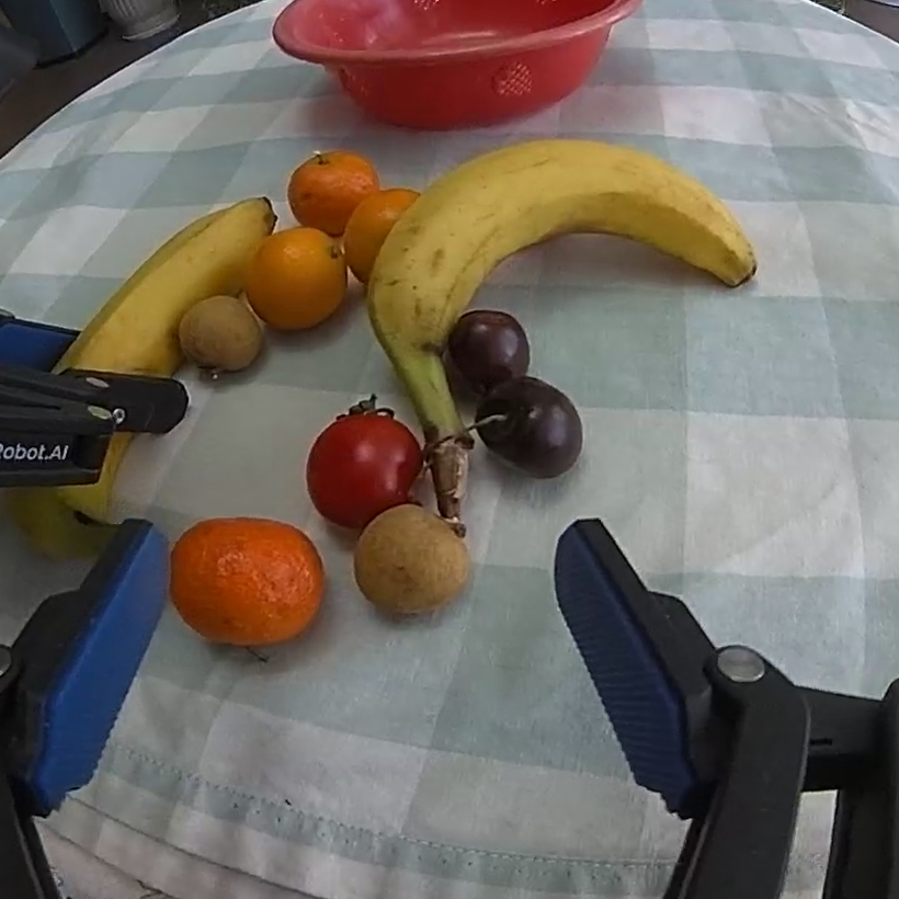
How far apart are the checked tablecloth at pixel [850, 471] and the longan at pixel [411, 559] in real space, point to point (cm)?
~13.0 cm
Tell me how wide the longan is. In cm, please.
~2.8 cm
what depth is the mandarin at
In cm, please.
~14.7 cm
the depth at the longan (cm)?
~15.2 cm
